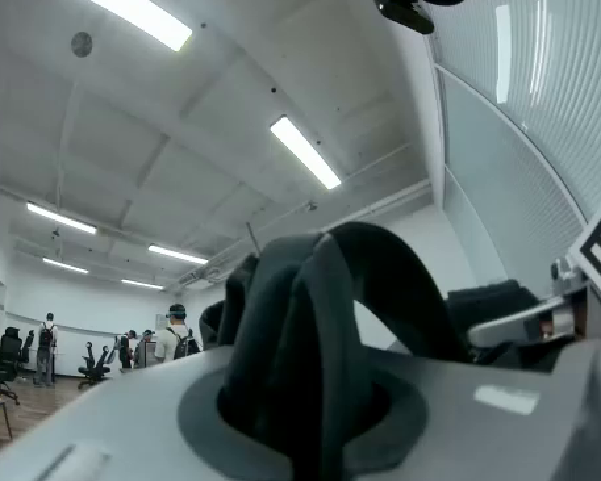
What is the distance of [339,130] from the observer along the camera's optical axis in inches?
106.25

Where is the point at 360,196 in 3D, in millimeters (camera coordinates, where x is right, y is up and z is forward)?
(1150, 831, 3636)

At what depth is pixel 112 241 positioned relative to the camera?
364.6cm

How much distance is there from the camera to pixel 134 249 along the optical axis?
4.115m

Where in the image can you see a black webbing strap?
(320,362)

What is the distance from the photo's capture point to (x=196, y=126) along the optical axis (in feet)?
7.550

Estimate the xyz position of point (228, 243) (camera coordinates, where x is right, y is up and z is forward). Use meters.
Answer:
(-1.905, -0.092, 5.027)

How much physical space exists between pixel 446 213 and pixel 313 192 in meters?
2.480

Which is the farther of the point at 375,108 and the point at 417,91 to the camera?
the point at 375,108

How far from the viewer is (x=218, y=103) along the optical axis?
2.095 meters

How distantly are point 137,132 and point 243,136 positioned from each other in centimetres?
158.1

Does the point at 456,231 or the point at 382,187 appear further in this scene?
the point at 382,187

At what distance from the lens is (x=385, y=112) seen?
2.488 metres

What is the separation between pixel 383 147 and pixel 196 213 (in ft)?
12.499

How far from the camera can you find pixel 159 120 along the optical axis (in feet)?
6.540

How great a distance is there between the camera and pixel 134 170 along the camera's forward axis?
2593 mm

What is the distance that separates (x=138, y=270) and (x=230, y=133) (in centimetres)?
503.3
